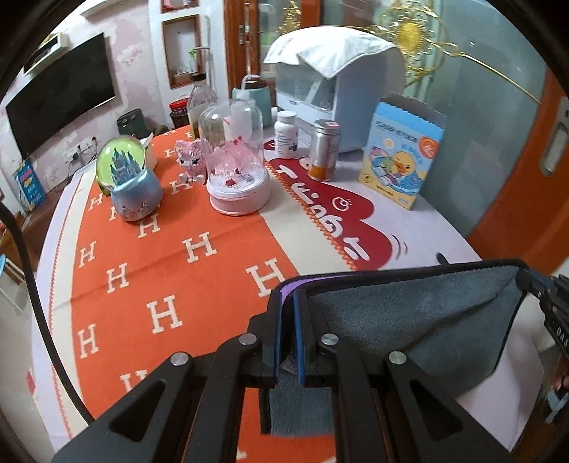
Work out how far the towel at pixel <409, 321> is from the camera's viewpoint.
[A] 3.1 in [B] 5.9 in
B
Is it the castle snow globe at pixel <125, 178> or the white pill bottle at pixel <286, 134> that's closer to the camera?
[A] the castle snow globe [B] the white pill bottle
A
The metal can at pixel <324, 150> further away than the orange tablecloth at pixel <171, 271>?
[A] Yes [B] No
A
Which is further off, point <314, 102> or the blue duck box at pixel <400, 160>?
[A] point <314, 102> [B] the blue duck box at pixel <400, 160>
A
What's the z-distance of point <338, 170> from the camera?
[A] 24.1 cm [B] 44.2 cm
B
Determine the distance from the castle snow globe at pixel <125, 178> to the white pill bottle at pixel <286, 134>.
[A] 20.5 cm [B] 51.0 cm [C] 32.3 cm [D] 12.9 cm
C
